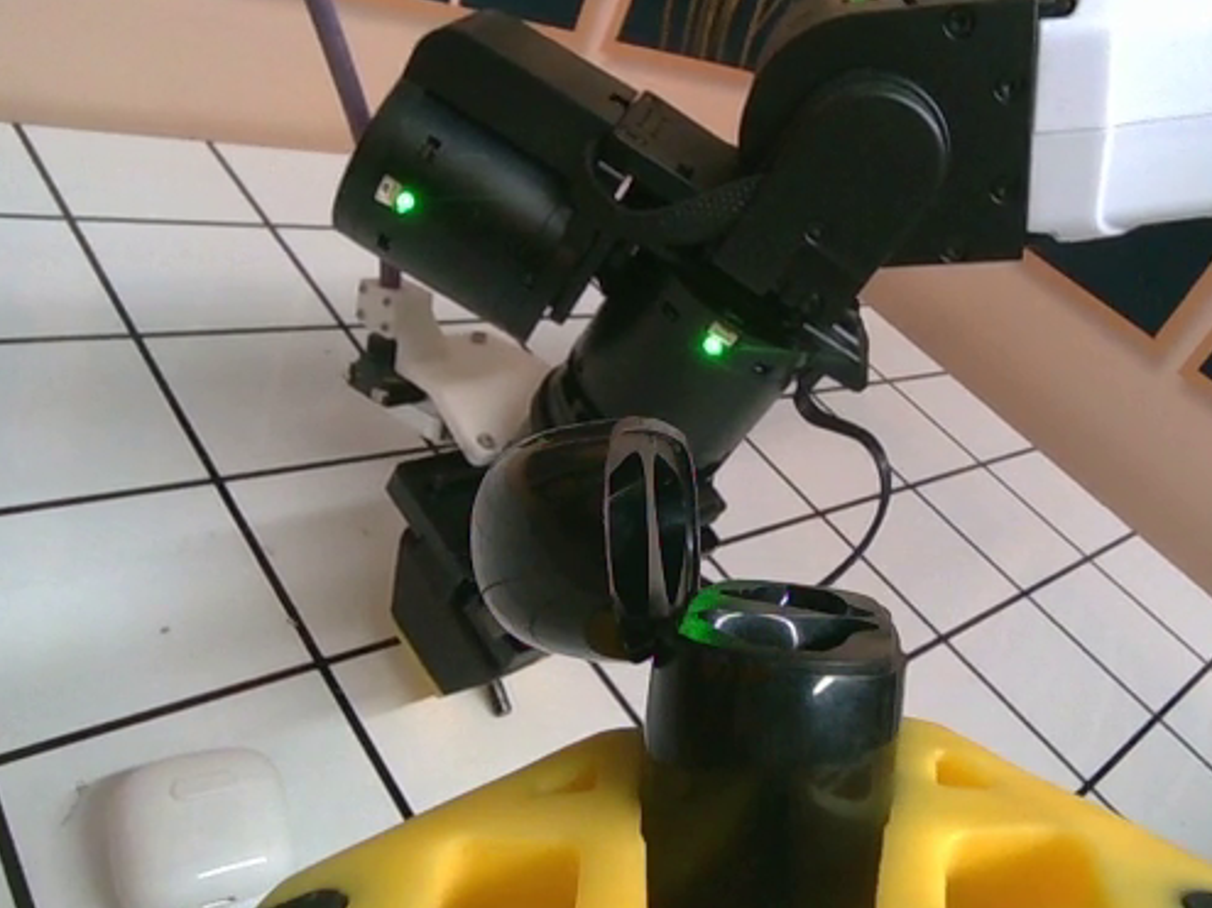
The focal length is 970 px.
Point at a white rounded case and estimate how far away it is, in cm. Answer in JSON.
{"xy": [189, 833], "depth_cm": 26.6}
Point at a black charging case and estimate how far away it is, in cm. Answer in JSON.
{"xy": [762, 823], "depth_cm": 7.0}
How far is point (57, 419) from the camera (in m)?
0.38
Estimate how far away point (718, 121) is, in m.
0.92
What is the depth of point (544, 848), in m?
0.07
